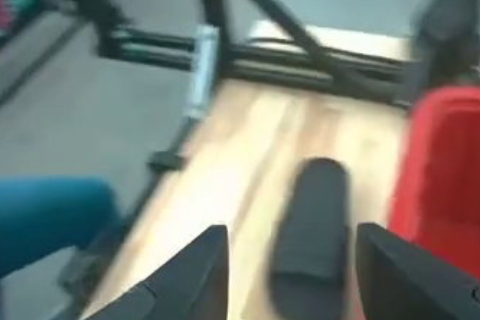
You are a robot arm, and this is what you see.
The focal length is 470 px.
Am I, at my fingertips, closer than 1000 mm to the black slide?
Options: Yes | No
Yes
